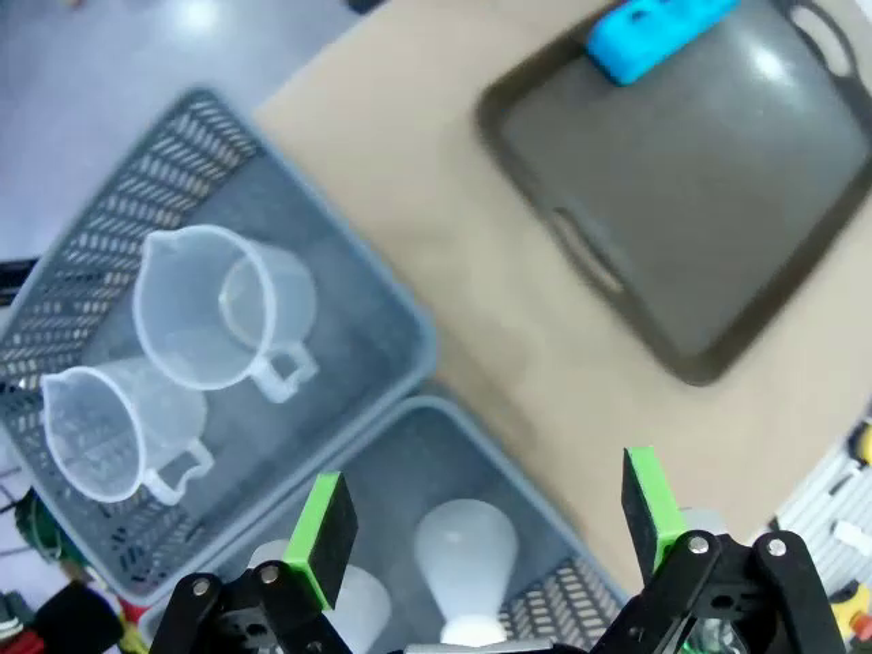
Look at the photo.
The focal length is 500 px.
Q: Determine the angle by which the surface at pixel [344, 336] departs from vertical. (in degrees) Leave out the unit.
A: 88
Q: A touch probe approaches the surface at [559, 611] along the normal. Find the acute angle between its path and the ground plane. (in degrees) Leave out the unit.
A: 2
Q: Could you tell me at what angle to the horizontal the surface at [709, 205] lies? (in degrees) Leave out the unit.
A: 0
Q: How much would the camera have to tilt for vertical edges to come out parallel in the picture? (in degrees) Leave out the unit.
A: 85
